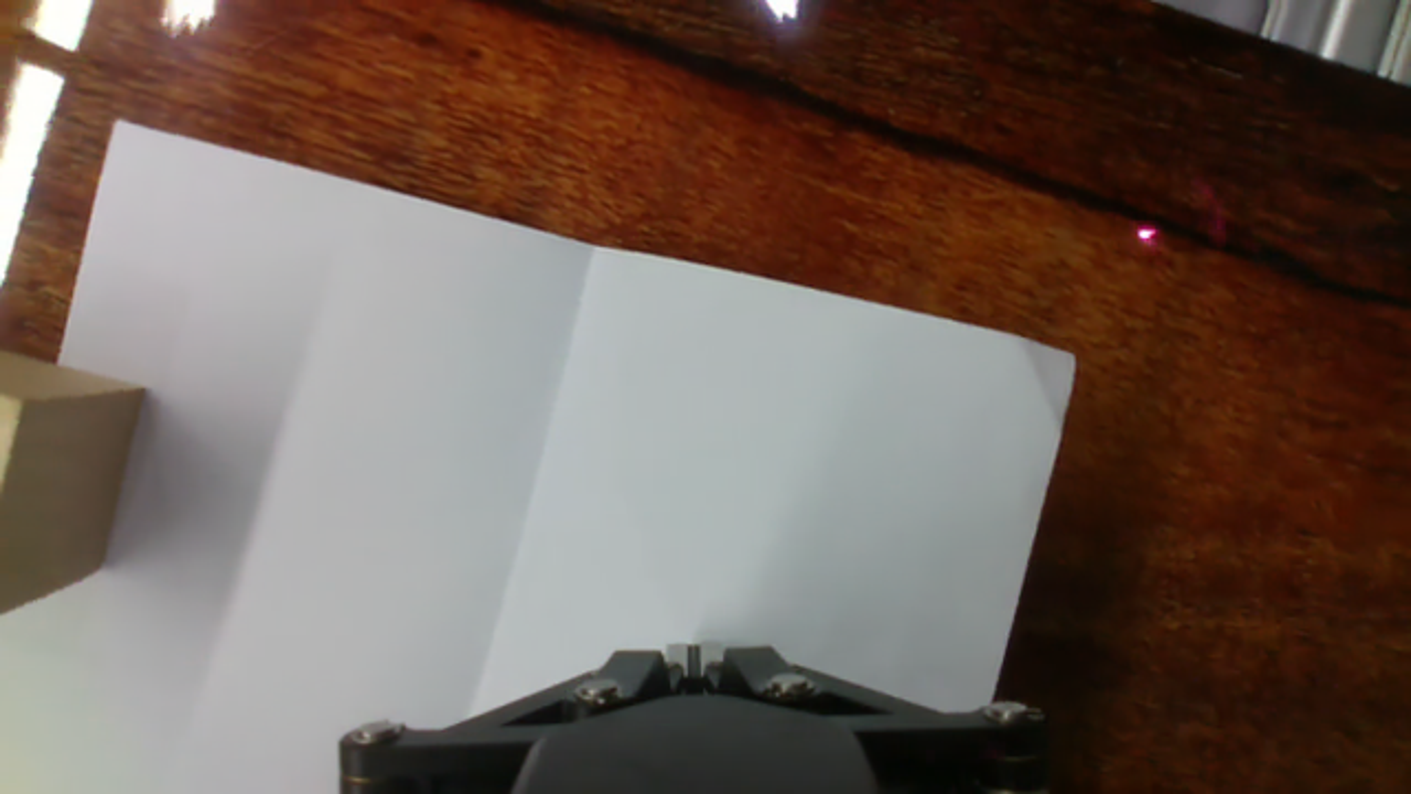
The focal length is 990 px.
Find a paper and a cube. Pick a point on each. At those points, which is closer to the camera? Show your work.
Paper: pixel (660, 508), depth ≈ 30.9 cm
Cube: pixel (54, 479), depth ≈ 27.0 cm
Comparison: 27.0 < 30.9
Closer: cube
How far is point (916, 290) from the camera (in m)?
0.308
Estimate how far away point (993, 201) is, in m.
0.307
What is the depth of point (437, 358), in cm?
30.6
